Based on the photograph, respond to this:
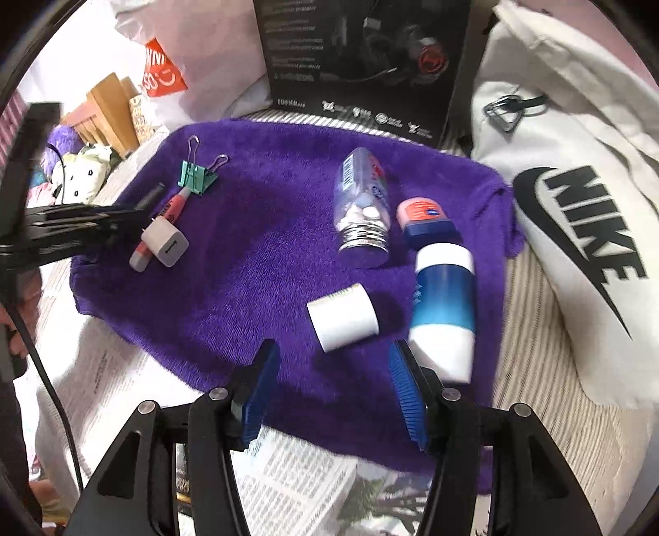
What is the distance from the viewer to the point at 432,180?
175 mm

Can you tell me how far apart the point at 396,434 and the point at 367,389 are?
3.2 cm

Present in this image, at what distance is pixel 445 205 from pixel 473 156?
0.087 meters

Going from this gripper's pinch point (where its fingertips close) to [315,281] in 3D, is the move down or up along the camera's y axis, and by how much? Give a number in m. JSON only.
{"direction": "up", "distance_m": 0.036}

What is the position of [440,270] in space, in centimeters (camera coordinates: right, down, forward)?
(5.6, -0.5, 12.5)

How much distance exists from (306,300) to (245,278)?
4.6 centimetres

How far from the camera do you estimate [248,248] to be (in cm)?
17.4

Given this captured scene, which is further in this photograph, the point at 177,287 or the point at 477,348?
the point at 177,287

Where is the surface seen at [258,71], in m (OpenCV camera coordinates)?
(-0.090, -0.247, 0.212)

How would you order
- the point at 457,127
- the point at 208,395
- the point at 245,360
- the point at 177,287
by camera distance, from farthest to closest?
the point at 457,127
the point at 177,287
the point at 245,360
the point at 208,395

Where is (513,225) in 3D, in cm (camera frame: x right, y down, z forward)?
(14.3, -4.4, 16.2)

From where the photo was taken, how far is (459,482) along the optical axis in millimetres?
40

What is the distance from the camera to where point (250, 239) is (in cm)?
17.6

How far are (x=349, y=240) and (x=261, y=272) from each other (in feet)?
0.210

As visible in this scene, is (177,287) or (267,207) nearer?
(177,287)

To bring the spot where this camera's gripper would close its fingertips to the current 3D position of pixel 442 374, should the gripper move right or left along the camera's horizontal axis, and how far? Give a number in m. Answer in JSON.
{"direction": "right", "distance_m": 0.049}

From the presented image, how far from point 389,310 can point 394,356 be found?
46 mm

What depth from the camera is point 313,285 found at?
6.29 inches

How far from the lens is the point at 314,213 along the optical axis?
18.3 centimetres

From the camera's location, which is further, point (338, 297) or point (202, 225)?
point (202, 225)

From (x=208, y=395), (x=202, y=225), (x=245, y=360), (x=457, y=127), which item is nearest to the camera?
(x=208, y=395)

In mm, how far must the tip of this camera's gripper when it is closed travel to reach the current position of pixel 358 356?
18

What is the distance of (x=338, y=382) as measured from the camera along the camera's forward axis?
0.135 m

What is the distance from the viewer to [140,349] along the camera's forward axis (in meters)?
0.148

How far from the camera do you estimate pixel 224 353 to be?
0.144 meters

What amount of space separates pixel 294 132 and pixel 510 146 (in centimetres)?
18.0

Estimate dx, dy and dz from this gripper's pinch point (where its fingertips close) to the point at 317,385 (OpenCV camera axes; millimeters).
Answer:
(-11, 23, 5)
